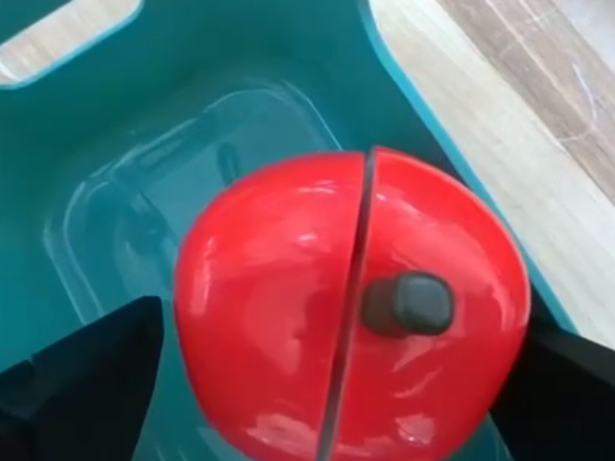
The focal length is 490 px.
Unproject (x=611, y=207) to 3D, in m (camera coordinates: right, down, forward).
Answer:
(0.078, -0.006, 0.131)

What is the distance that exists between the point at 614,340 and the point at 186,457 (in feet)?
0.37

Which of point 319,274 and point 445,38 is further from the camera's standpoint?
point 445,38

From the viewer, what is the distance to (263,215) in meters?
0.07

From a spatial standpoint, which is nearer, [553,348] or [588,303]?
[553,348]

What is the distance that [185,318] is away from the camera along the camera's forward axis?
0.07 m

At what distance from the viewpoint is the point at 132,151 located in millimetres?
127

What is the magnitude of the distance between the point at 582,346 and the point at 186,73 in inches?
4.05

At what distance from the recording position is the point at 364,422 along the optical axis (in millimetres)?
71

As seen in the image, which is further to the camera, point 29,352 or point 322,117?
point 322,117

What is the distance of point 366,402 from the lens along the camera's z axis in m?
0.07

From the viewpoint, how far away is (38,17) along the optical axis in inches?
3.21

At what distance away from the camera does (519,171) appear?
131 millimetres

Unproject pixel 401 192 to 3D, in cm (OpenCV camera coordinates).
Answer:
(1.3, -0.5, 7.2)

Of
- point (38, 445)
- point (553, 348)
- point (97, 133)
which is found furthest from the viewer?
point (97, 133)

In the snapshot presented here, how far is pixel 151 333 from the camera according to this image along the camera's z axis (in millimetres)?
97

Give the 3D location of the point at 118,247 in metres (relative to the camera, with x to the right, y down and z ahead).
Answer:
(-0.050, 0.004, 0.125)

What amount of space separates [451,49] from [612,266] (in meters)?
0.07

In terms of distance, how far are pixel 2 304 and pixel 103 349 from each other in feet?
0.14

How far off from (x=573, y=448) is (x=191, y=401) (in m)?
0.08

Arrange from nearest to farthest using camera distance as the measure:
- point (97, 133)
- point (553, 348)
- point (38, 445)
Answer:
point (38, 445), point (553, 348), point (97, 133)

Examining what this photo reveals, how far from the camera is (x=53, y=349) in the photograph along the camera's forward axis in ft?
0.24

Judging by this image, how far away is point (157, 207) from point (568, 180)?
107 mm
